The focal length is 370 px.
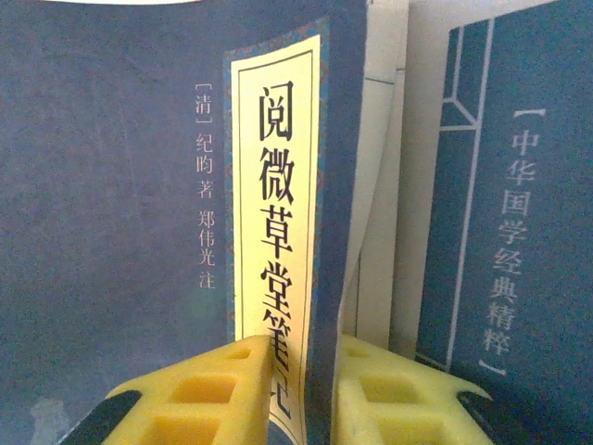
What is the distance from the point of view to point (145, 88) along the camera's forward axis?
0.350ft

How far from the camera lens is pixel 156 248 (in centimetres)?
11.4

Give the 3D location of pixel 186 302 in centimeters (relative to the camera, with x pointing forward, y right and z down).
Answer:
(11.3, -3.4, 2.5)

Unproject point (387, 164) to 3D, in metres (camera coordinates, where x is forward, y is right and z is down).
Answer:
(0.083, 0.021, -0.013)

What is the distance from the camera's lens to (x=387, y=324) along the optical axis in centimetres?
8.9

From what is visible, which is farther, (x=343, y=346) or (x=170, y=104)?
(x=170, y=104)

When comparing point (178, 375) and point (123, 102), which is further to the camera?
point (123, 102)

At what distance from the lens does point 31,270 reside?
115 millimetres

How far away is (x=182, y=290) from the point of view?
11.3cm

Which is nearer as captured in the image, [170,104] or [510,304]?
[510,304]

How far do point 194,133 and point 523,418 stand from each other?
0.100 metres

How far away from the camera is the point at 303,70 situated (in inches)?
2.78

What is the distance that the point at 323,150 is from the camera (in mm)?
68

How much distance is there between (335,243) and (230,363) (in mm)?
33

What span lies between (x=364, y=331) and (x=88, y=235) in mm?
90

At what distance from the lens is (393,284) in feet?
0.291

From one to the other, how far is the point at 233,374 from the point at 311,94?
0.184 feet
